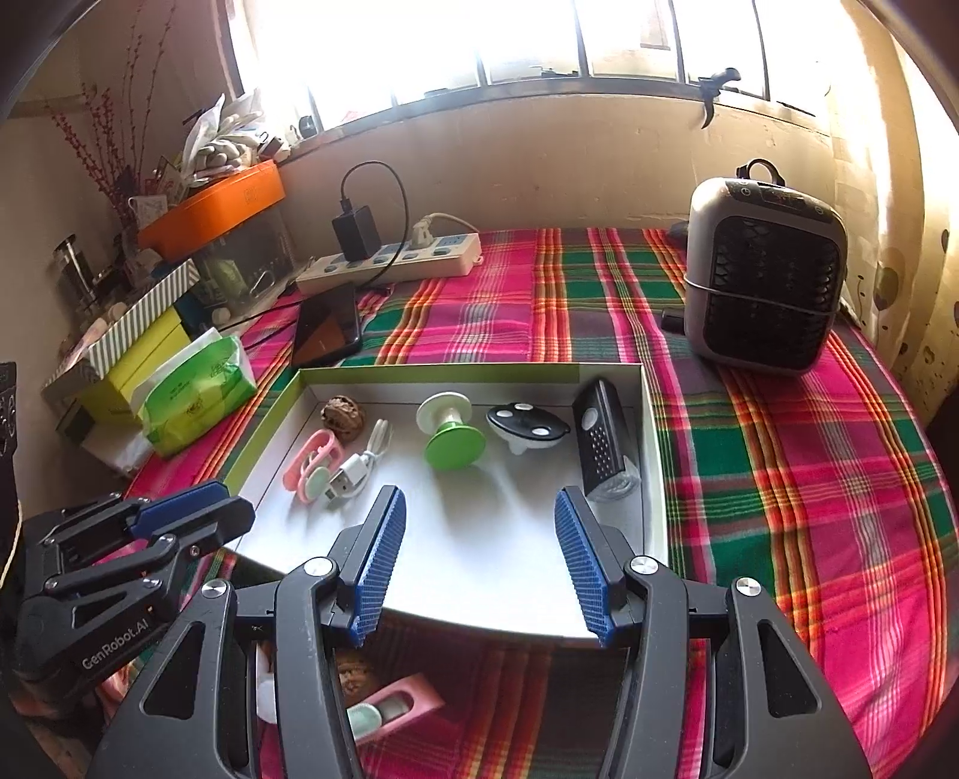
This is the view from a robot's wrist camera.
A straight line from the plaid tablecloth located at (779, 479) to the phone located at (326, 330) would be 0.398 m long.
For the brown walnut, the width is 0.031 m.
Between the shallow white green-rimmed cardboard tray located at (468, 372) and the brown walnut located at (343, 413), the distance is 0.085 m.
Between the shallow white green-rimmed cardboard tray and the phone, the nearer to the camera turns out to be the shallow white green-rimmed cardboard tray.
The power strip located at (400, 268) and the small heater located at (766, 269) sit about 0.369 m from each other.
